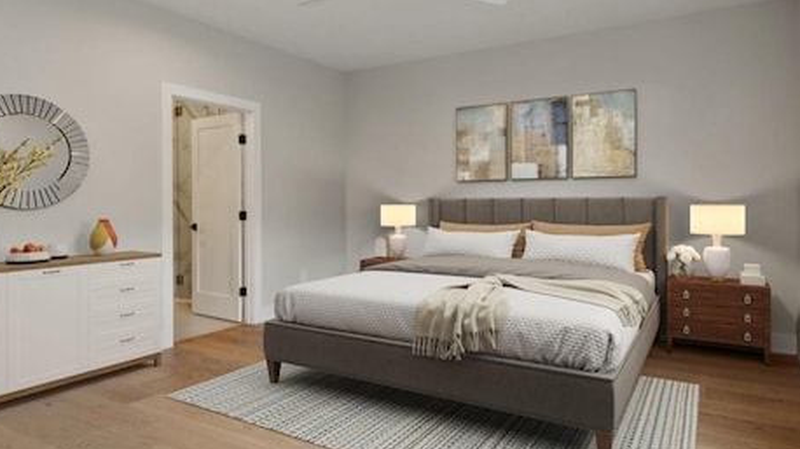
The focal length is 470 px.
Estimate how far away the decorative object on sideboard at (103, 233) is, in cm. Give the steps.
Opposite edges: (103, 218), (103, 254)
Real span ≈ 24.8 cm
Span in pixels = 254 - 218 = 36 px
Depth = focal length × real span / span in pixels = 470 × 24.8 / 36 = 323.8 cm
